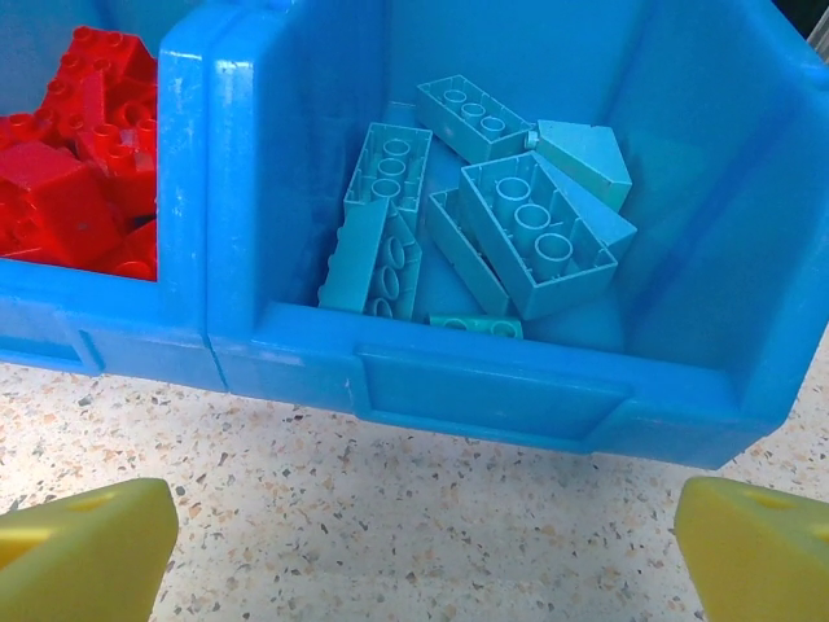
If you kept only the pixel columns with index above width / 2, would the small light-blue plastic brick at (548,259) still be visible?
yes
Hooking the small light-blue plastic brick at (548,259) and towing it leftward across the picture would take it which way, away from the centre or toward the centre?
toward the centre
